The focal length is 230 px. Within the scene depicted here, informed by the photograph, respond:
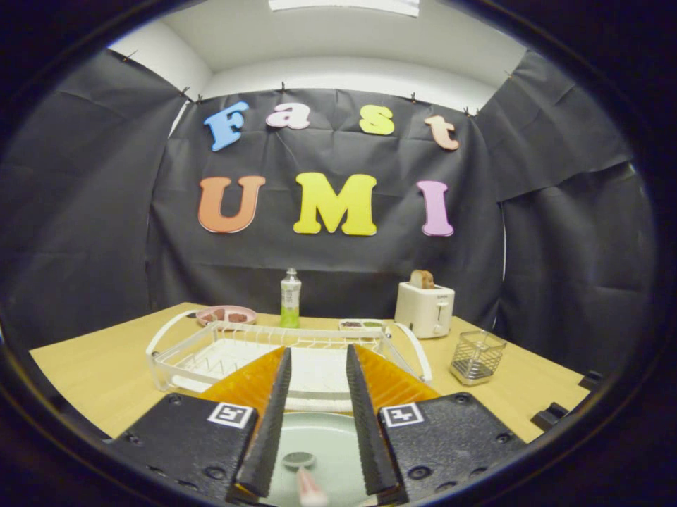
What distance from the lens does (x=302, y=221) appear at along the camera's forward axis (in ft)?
3.022

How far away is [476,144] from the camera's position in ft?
3.310

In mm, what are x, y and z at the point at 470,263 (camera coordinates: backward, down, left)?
(-964, 47, -637)

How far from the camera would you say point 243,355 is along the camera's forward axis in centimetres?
38.8

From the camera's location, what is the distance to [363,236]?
3.107ft

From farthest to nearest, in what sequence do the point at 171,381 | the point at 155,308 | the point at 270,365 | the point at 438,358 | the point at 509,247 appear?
1. the point at 509,247
2. the point at 155,308
3. the point at 438,358
4. the point at 171,381
5. the point at 270,365

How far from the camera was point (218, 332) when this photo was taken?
487 millimetres

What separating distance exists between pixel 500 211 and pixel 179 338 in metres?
1.467

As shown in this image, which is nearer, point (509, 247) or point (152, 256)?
point (152, 256)

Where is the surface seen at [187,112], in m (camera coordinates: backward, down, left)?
(-0.820, -0.956, 0.836)

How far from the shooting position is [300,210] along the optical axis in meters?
0.921

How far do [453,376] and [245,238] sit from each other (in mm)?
891

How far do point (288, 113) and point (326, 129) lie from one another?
23.6cm

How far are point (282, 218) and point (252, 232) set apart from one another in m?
0.142

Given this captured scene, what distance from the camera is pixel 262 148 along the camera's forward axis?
2.989ft

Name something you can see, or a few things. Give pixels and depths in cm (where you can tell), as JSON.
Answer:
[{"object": "small tray", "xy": [361, 325], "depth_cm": 69.5}, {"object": "clear wire-mesh basket", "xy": [476, 357]}, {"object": "white toaster", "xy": [424, 308], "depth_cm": 59.9}, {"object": "white wire dish rack", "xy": [202, 352]}, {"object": "pale green plate", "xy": [326, 443]}, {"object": "pink plate", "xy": [228, 315], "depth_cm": 69.2}]

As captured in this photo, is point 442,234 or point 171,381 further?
point 442,234

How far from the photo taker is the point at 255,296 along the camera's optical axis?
87.0cm
